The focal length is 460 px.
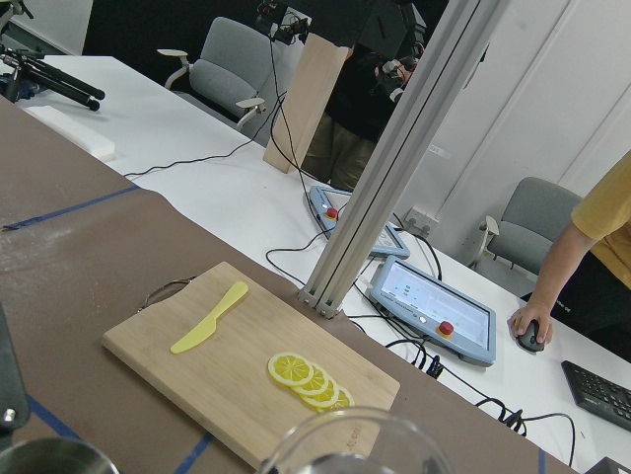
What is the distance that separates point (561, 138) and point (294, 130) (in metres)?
1.55

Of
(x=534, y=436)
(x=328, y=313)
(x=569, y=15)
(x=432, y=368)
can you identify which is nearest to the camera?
(x=328, y=313)

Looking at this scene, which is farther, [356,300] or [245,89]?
[245,89]

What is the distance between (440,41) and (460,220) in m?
2.12

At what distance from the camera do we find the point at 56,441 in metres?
0.15

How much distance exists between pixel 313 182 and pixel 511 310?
2.224ft

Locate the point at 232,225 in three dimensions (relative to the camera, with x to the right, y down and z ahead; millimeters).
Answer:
(-194, -22, 1047)

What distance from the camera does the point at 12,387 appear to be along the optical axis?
0.613 ft

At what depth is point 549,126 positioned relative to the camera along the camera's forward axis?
7.332 ft

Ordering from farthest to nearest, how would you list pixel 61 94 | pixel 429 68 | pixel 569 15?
pixel 569 15
pixel 61 94
pixel 429 68

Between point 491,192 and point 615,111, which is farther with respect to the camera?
point 491,192

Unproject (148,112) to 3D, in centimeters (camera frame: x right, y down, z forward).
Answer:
(-50.6, -37.0, 137.1)

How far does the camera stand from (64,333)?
0.53 m

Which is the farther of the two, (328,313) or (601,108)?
(601,108)

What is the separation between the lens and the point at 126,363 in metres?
0.52

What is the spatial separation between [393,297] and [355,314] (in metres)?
0.11

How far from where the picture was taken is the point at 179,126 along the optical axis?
4.506 feet

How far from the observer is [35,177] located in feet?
2.44

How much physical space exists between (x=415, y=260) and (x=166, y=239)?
0.72 metres

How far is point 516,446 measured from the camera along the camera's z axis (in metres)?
0.67

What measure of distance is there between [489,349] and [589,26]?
1800mm

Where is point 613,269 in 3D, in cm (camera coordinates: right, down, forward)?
(90.9, 10.3, 139.2)

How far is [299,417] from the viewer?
0.54 m
